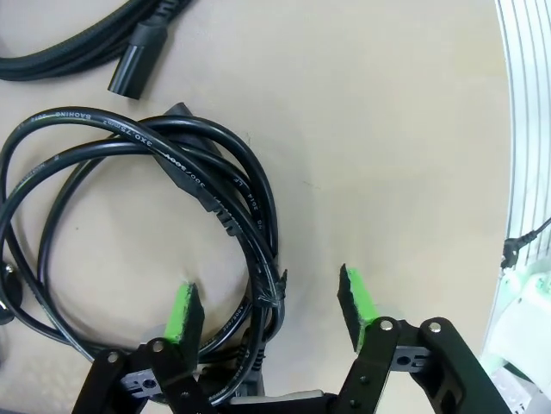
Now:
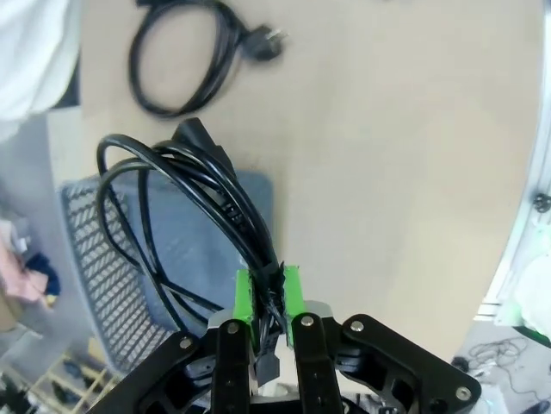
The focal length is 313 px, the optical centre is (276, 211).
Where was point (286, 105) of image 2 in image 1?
[75, 359]
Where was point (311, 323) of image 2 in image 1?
on the gripper
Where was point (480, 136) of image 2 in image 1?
[408, 300]
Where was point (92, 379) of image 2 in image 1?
out of view
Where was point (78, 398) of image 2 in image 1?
out of view
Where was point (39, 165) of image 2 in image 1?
out of view
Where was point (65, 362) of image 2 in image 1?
out of view
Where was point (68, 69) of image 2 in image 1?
out of view
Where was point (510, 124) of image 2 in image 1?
[461, 253]
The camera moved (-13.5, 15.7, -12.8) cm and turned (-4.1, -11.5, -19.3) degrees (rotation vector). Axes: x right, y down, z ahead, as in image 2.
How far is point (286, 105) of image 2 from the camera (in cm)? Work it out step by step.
Same point in image 1: (75, 359)
Lens distortion: too large to triangulate
Depth by eye ≈ 32.5 cm
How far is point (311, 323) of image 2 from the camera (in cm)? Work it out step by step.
Same point in image 1: it moves with the camera, so can't triangulate
Depth by eye ≈ 10.4 cm
